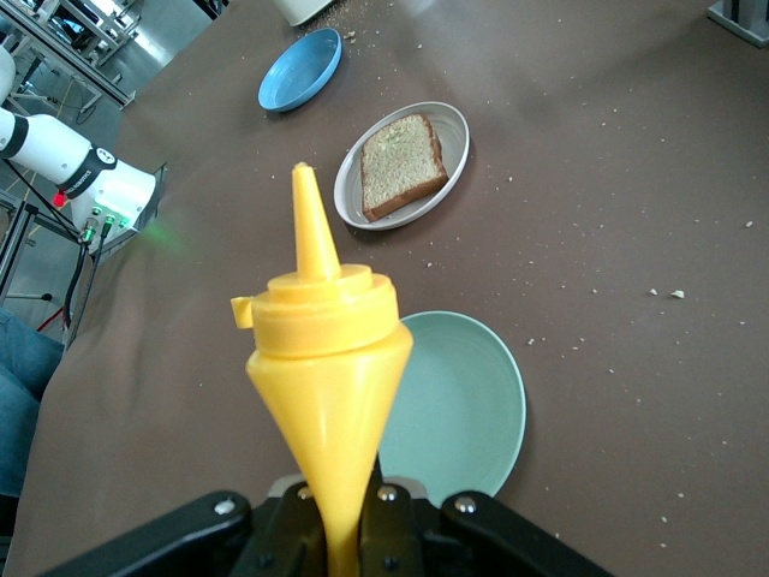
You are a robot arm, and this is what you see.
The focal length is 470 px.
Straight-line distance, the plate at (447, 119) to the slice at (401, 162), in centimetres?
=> Approx. 8.1 centimetres
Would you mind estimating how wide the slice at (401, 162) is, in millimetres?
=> Approx. 112 millimetres
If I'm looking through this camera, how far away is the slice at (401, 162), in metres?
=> Approx. 0.590 metres
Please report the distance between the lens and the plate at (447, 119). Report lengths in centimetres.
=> Approx. 59.3 centimetres
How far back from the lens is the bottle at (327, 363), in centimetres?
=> Approx. 11.0 centimetres
